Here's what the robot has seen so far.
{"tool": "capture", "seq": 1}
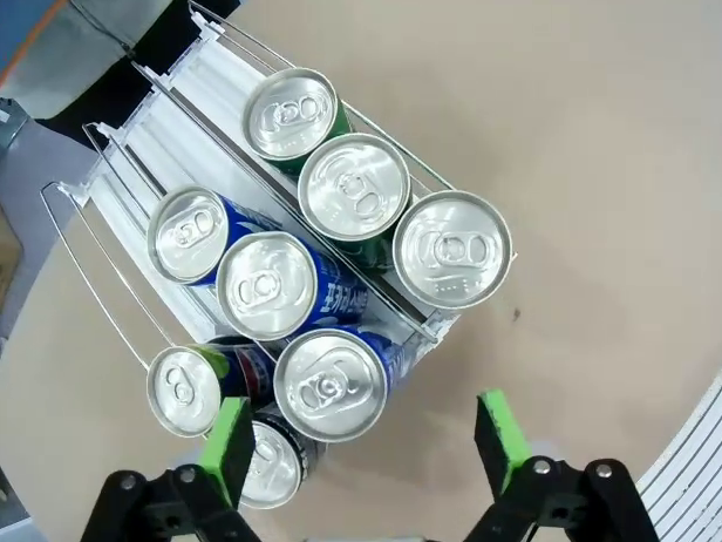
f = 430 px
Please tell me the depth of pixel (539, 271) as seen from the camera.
Approx. 30.4cm.

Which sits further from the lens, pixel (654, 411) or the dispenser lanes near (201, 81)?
The dispenser lanes near (201, 81).

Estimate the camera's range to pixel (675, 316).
Approx. 27.9cm.

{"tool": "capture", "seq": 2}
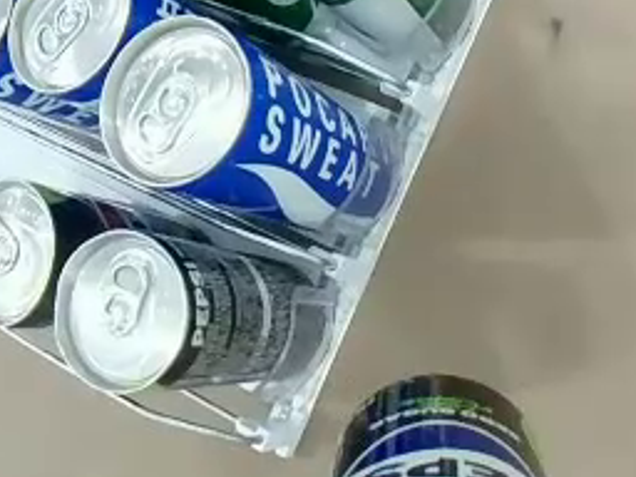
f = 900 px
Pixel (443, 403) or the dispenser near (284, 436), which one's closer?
Pixel (443, 403).

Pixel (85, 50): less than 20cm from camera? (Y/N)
N.

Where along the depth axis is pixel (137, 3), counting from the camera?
Approx. 27.8cm.

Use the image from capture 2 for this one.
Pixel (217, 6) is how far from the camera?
Approx. 35.0cm.

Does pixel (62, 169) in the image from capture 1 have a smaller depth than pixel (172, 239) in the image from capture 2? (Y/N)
N.

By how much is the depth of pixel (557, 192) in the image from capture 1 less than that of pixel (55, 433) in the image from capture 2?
13.6cm.

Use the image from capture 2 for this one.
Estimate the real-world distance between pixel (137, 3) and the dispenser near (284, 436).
Approx. 19.3cm.

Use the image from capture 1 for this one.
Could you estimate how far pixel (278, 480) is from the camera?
Approx. 20.1cm.

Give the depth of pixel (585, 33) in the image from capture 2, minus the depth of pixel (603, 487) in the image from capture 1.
27.7cm.

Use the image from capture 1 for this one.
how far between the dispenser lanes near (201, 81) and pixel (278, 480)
Approx. 36.2cm.

